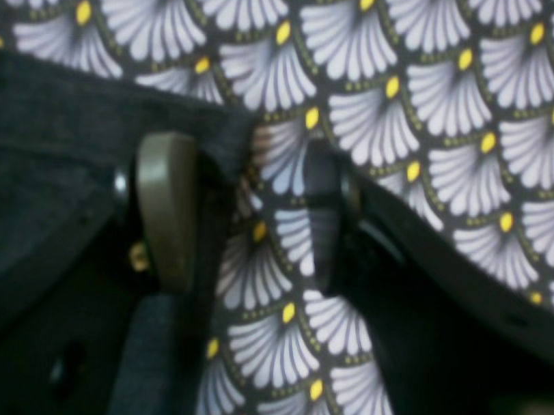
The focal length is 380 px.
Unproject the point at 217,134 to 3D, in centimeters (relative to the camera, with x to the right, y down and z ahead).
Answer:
(-1.8, -2.2, 11.2)

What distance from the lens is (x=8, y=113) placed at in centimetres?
9.5

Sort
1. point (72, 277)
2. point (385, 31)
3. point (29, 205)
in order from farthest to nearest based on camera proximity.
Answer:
point (385, 31) > point (29, 205) > point (72, 277)

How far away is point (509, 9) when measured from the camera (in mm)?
125

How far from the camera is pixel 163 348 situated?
0.106 m

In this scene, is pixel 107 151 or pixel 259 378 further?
pixel 259 378

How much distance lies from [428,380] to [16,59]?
5.15 inches

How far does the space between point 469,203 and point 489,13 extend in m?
0.062

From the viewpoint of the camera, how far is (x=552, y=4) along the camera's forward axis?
0.127m

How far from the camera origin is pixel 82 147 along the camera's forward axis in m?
0.100

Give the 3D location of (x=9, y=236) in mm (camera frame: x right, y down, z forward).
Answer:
(-74, 8, 98)

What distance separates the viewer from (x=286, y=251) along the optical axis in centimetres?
12.0

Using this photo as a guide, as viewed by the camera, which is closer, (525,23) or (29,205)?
(29,205)

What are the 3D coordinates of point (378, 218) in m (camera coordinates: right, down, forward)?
(0.021, 0.002, 0.081)

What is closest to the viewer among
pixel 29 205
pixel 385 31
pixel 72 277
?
pixel 72 277

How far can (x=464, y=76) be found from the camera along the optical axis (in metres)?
0.125

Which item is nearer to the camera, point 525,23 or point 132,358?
point 132,358

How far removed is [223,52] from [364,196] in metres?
0.063

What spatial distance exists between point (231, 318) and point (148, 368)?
28 mm

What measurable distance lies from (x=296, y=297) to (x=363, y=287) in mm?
38

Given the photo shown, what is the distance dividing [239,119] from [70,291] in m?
0.069

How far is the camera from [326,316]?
0.409 ft

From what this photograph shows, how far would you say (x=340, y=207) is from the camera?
0.281ft
